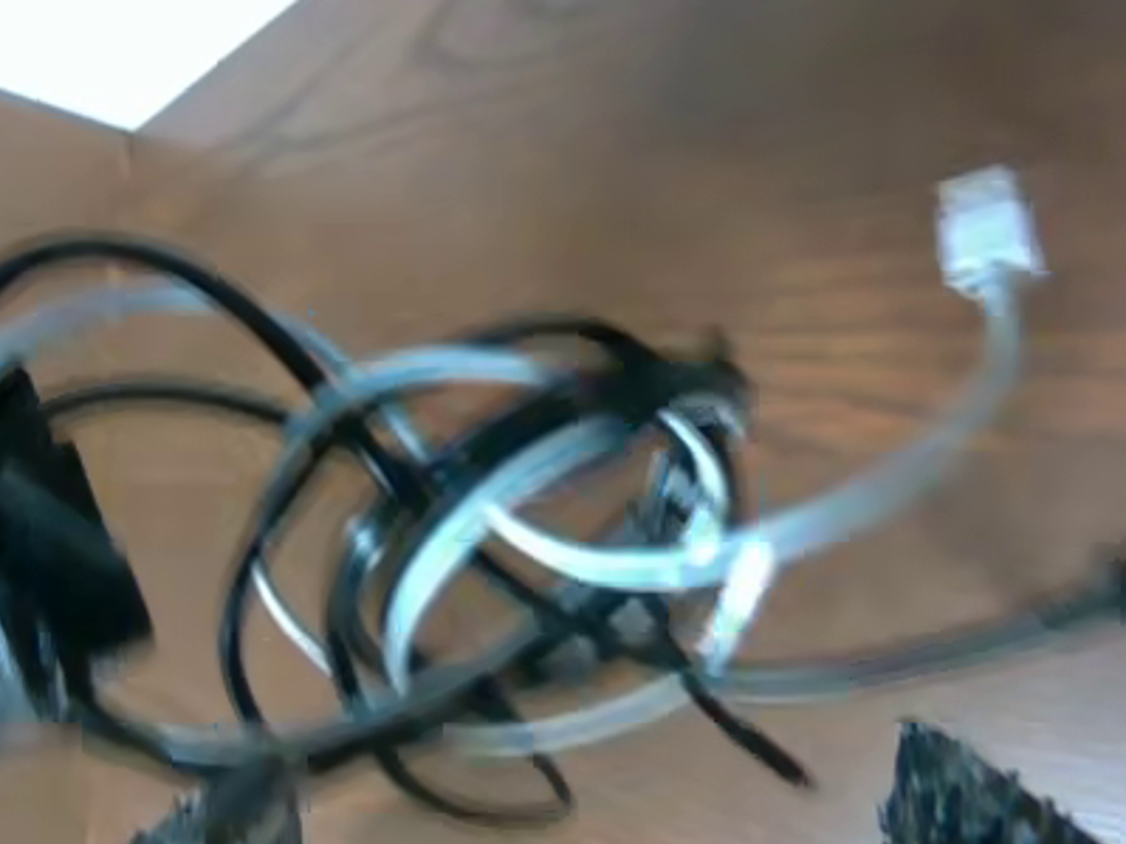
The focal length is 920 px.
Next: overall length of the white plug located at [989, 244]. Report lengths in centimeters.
3.9
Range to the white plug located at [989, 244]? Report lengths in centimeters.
29.7
